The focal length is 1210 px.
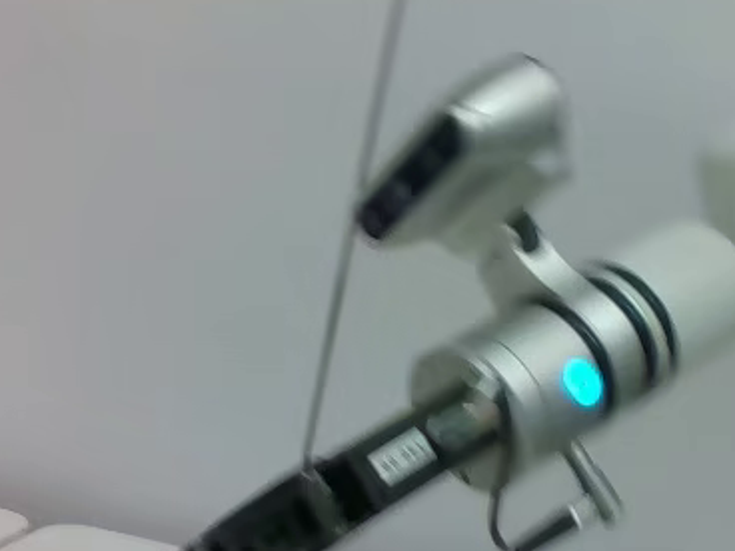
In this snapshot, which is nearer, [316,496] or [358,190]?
[316,496]

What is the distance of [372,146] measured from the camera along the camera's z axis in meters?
0.77

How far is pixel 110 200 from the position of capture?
31.48 inches

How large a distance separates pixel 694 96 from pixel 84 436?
0.45 m

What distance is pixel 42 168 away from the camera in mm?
806

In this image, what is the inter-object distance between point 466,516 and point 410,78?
0.28 meters

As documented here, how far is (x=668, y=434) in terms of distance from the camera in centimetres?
75.2

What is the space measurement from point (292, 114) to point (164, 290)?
0.14 m

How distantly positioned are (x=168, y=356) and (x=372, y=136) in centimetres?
19.6

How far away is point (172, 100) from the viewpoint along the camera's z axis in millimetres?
788

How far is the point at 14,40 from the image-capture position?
801mm

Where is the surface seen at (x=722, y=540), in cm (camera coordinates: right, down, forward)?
(22.2, 16.6, 75.0)

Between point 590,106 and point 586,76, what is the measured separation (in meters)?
0.02

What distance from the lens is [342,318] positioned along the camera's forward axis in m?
0.78

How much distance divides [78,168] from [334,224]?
0.17 metres

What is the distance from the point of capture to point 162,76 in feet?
2.58

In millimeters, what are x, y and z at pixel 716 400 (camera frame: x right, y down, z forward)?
(216, 77, 746)

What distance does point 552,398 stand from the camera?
18.75 inches

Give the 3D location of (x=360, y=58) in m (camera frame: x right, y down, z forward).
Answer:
(-0.004, -0.134, 0.766)

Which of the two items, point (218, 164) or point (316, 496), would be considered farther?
point (218, 164)

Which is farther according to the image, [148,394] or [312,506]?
[148,394]
